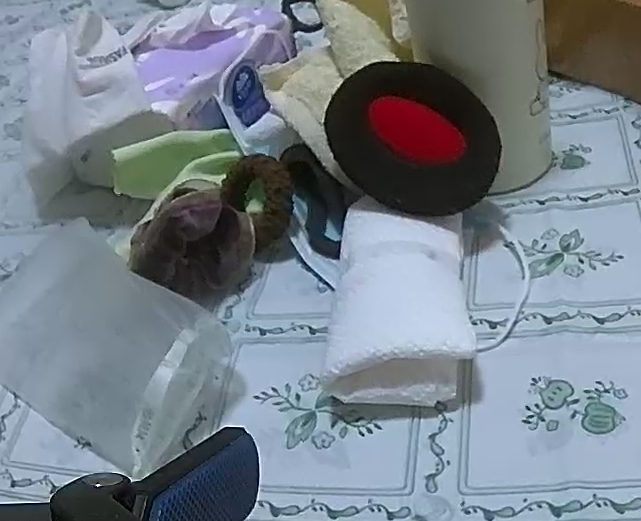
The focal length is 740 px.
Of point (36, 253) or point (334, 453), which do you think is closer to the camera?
point (334, 453)

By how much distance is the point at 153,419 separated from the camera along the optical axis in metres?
0.275

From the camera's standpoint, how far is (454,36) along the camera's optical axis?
0.330 meters

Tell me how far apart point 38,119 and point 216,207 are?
5.43 inches

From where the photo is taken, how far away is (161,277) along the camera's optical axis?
12.86 inches

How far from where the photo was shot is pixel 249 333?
0.329 meters

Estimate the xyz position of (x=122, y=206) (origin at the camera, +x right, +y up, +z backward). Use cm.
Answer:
(-12.0, 3.1, -43.8)

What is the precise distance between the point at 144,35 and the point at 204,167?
97 mm

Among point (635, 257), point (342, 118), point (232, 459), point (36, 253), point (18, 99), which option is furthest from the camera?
point (18, 99)

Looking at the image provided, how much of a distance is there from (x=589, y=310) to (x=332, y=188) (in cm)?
14.2

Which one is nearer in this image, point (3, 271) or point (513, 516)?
point (513, 516)

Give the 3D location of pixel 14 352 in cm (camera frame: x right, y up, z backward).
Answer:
(-15.7, -4.5, -35.5)

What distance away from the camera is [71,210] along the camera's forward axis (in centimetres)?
44.4

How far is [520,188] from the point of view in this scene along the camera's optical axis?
0.370 metres

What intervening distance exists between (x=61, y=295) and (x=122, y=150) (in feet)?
0.268

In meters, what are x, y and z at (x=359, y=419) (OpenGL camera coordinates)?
(0.014, -0.060, -0.282)

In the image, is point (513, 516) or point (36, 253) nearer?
point (513, 516)

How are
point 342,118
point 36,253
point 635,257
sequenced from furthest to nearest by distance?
point 36,253, point 342,118, point 635,257

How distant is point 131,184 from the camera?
0.396 meters

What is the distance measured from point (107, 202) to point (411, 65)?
0.683 feet

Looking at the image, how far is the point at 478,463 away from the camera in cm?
25.4

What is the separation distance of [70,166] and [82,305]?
0.095 meters

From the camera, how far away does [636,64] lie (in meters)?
0.392
